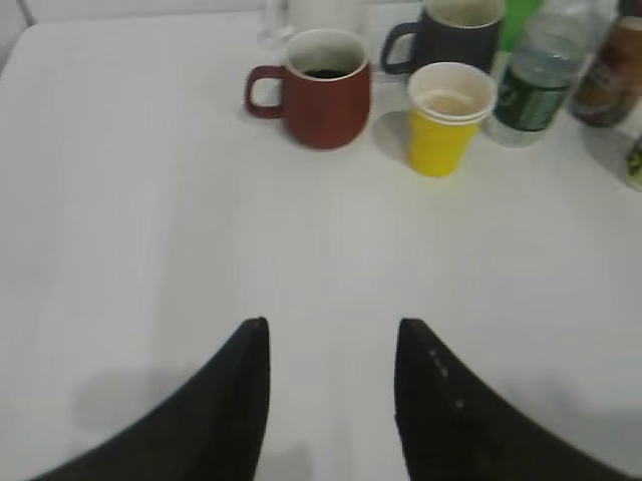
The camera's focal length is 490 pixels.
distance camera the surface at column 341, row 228 Roughly 42.5 cm.
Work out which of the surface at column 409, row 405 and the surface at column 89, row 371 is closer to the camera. The surface at column 409, row 405.
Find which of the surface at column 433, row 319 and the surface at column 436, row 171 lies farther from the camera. The surface at column 436, row 171.
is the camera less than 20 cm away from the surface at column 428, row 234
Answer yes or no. No.
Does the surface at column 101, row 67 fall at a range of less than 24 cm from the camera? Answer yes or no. No.
